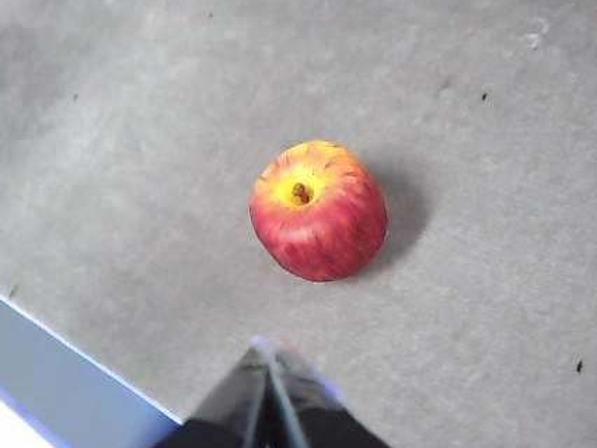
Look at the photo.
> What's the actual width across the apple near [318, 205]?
roughly 0.073 metres
